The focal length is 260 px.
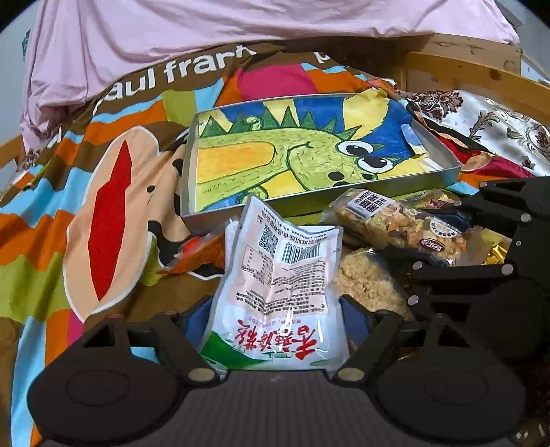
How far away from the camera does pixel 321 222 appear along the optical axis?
0.237m

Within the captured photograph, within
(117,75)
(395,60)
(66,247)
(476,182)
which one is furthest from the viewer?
(395,60)

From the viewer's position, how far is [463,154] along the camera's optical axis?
298mm

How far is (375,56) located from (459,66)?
0.327m

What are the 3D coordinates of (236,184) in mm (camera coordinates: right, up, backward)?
(-51, 68, -311)

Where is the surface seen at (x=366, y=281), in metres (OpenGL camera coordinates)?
(0.066, -0.031, -0.179)

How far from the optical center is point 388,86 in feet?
1.527

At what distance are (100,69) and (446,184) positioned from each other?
0.850 meters

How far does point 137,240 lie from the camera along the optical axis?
0.229 meters

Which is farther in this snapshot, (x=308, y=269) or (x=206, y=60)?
(x=206, y=60)

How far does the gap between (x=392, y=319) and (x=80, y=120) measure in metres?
0.601

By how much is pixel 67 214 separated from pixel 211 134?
0.837ft

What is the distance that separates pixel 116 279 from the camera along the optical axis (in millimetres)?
196

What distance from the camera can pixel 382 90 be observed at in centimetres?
39.4

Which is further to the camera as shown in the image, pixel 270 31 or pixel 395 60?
pixel 395 60

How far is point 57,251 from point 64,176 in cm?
17.1

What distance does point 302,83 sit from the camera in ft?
1.394

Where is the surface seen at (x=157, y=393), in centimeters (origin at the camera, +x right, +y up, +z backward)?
(-2.9, -3.7, -4.8)

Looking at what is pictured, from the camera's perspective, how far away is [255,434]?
0.040 metres

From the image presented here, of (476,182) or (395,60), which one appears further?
(395,60)

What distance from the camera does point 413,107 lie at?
37.9 cm

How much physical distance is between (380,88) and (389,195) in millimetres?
337

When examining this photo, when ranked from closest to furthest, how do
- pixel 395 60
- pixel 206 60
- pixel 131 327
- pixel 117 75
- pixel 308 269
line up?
pixel 131 327 → pixel 308 269 → pixel 206 60 → pixel 117 75 → pixel 395 60
